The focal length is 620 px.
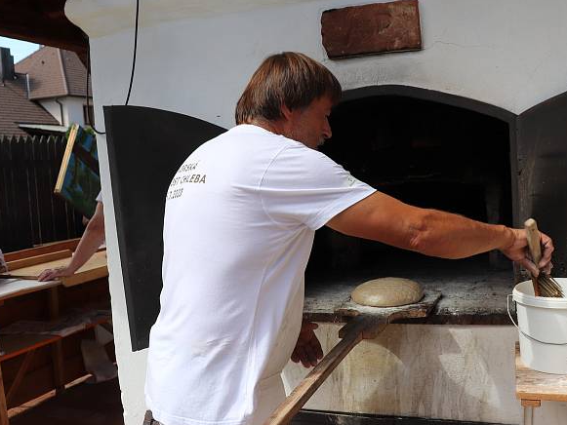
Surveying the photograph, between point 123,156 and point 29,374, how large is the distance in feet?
9.88

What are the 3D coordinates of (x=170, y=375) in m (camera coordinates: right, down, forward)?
(-0.30, 0.44, 1.70)

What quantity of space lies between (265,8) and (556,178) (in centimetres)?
126

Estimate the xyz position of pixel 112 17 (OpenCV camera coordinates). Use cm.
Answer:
(-71, -81, 263)

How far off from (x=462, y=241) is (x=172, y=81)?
1.49m

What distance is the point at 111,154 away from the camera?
8.46ft

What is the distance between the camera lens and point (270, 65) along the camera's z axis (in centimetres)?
181

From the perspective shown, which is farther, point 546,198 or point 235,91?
point 235,91

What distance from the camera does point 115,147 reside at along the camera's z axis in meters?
2.58

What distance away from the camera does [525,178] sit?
2.10 metres

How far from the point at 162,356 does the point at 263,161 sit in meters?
0.62

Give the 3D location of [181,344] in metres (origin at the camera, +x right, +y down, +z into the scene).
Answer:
(-0.27, 0.35, 1.68)

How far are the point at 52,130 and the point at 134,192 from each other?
14167 mm

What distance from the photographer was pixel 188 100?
8.60 ft

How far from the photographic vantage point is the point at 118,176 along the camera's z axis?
259 centimetres

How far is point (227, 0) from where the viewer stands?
2444 mm

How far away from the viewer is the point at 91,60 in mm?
2761

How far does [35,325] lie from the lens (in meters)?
4.60

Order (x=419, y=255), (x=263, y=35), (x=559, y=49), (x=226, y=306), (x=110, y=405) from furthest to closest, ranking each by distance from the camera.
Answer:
(x=110, y=405) → (x=419, y=255) → (x=263, y=35) → (x=559, y=49) → (x=226, y=306)

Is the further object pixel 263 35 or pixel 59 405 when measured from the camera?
pixel 59 405

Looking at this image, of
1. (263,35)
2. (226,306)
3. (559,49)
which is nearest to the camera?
(226,306)

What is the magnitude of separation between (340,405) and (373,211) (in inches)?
45.8

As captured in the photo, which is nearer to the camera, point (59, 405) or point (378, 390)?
point (378, 390)
